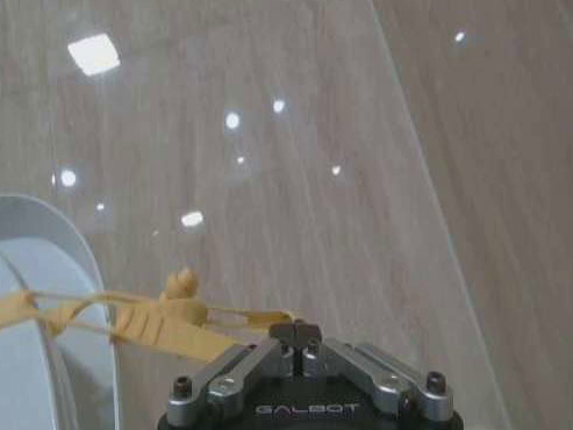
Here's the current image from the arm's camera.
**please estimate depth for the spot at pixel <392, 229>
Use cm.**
47.8 centimetres

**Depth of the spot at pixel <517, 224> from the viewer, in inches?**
13.2 inches

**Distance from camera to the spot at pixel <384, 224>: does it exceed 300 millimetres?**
Yes

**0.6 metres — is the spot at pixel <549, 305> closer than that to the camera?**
Yes

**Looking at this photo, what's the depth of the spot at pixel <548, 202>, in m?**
0.295 metres

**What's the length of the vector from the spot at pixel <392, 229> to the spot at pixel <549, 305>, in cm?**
19.0 centimetres

